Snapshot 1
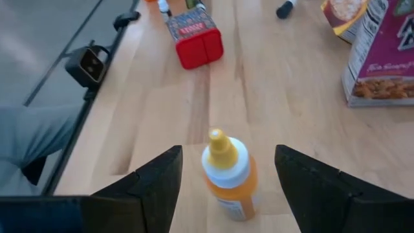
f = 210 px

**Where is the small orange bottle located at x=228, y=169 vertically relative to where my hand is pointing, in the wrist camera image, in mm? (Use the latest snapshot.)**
Jog 11 mm down.

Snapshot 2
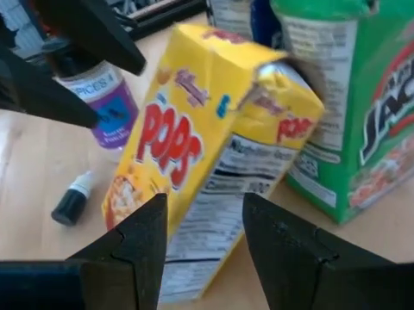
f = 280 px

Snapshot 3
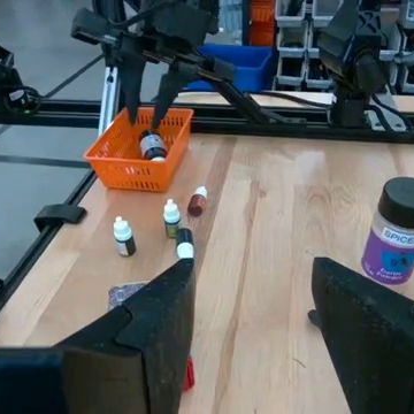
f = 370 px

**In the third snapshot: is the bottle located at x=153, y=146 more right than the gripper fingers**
no

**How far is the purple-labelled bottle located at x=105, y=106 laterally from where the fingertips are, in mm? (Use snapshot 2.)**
Looks like 67 mm to the left.

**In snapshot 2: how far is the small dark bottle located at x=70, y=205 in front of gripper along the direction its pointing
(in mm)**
About 93 mm.

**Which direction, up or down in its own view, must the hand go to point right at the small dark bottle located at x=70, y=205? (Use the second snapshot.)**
The gripper should go down.

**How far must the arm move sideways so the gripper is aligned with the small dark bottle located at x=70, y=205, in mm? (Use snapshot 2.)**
Best guess: 94 mm to the left.

